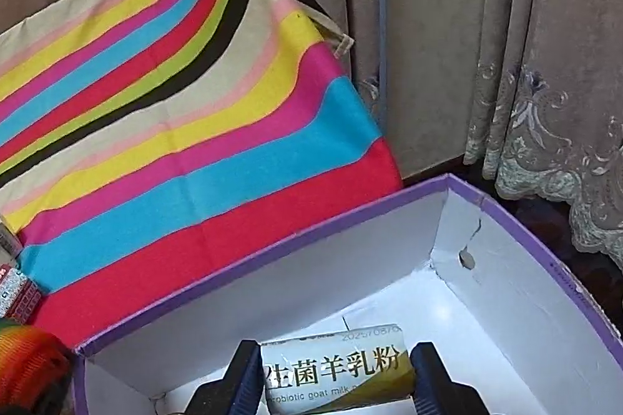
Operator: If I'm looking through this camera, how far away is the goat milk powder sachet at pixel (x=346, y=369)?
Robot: 109 mm or so.
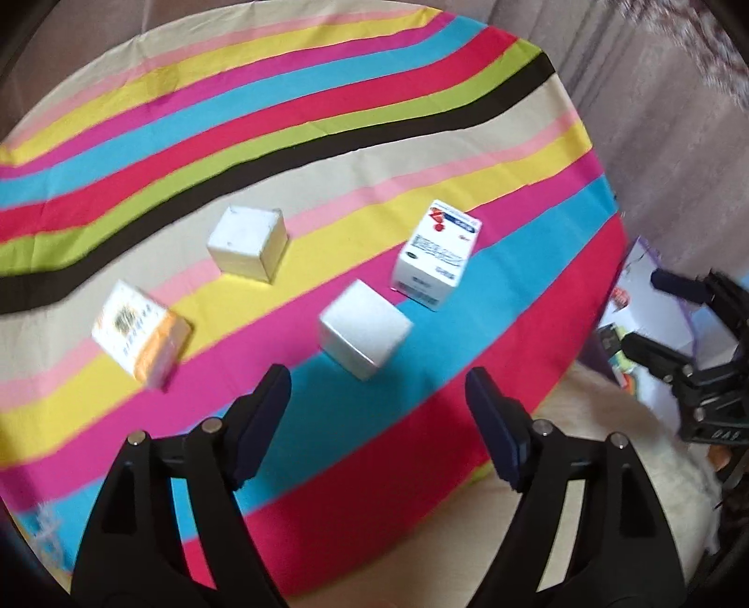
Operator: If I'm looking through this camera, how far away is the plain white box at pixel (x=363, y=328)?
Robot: 146 mm or so.
